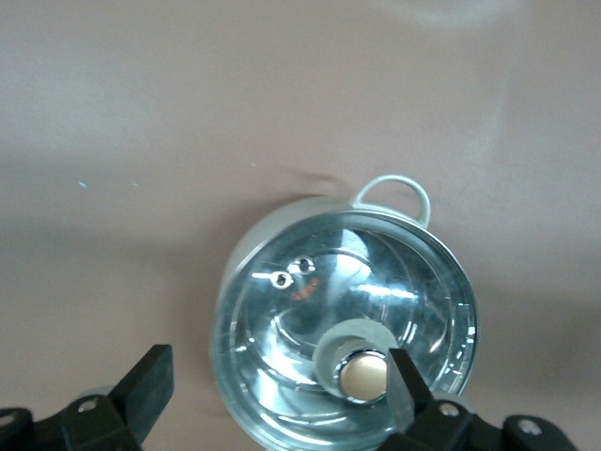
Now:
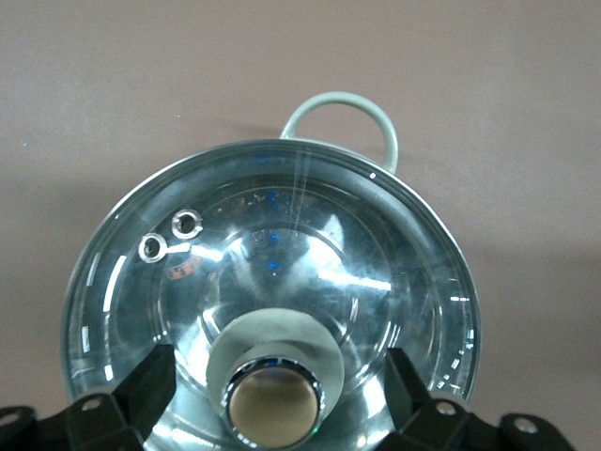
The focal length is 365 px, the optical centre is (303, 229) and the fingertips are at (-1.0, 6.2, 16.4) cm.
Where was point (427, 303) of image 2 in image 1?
[440, 308]
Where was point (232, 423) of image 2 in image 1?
[342, 388]
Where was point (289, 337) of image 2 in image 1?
[368, 336]
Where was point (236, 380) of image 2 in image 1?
[342, 362]
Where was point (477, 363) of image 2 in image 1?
[476, 353]
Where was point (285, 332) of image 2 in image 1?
[365, 332]
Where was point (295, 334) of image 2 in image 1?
[371, 333]
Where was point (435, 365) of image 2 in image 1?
[446, 353]
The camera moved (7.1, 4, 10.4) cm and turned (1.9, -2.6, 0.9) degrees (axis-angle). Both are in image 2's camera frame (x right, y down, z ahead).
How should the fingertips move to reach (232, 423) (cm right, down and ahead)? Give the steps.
Same point in image 1: (342, 388)
Lens distortion: small
With the camera's turn undone = (342, 388) rotated by (-1.9, 2.6, -0.9) degrees = (362, 403)
Disparity in x = 362 - 232 = 130 px
Pixels from centre = 362 - 303 = 59 px
Depth = (focal length * move right - pixels from centre * move ahead) / disparity = (365 * 7.1 - 59 * 10.4) / 130 = (2591.5 - 613.6) / 130 = 1977.9 / 130 = 15.2 cm
Right of the camera = (x - centre x) * depth / focal length = (232 - 303) * 15.2 / 365 = -3.0 cm
Down from the camera = (y - centre y) * depth / focal length = (423 - 229) * 15.2 / 365 = 8.1 cm
From the fingertips = (right, down, depth) - fingertips = (-3.0, 8.1, 15.2) - (-1.0, 6.2, 16.4) = (-2.0, 1.9, -1.2) cm
Between the fingers? maybe
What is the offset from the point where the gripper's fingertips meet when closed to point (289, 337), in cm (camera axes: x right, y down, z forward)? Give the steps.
Same point in image 1: (368, 336)
Lens distortion: small
With the camera's turn undone = (368, 336) rotated by (-1.9, 2.6, -0.9) degrees = (388, 349)
Disparity in x = 388 - 289 = 99 px
Pixels from centre = 388 - 303 = 85 px
Depth = (focal length * move right - pixels from centre * move ahead) / disparity = (365 * 7.1 - 85 * 10.4) / 99 = (2591.5 - 884) / 99 = 1707.5 / 99 = 17.2 cm
Right of the camera = (x - centre x) * depth / focal length = (289 - 303) * 17.2 / 365 = -0.7 cm
Down from the camera = (y - centre y) * depth / focal length = (337 - 229) * 17.2 / 365 = 5.1 cm
From the fingertips = (right, down, depth) - fingertips = (-0.7, 5.1, 17.2) - (-1.0, 6.2, 16.4) = (0.3, -1.1, 0.8) cm
Between the fingers? maybe
